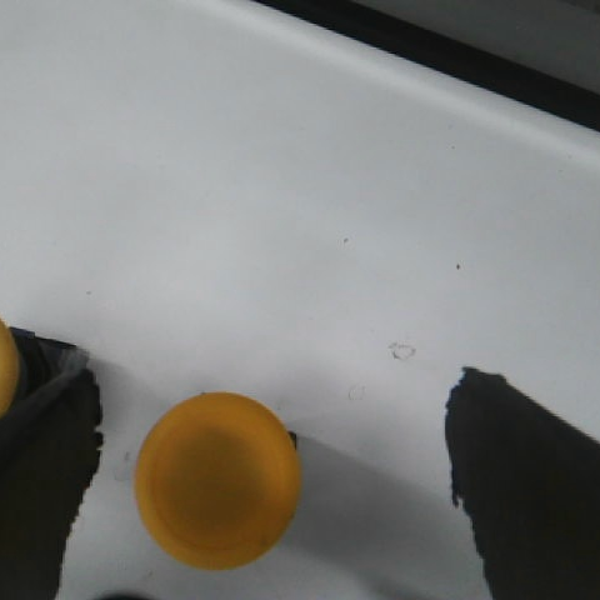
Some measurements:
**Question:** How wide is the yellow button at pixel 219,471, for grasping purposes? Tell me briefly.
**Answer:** The yellow button at pixel 219,471 is approximately 3.8 cm in width.

